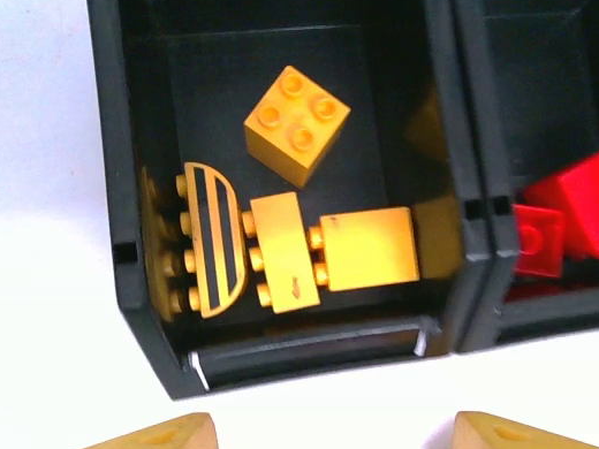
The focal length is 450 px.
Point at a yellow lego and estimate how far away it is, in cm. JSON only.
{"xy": [292, 129], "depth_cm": 18.5}
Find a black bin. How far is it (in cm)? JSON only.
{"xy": [186, 60], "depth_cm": 22.0}
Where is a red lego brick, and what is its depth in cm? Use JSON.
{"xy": [598, 199], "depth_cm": 20.6}
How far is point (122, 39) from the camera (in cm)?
14.4
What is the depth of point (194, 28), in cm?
21.7
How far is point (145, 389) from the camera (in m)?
0.211
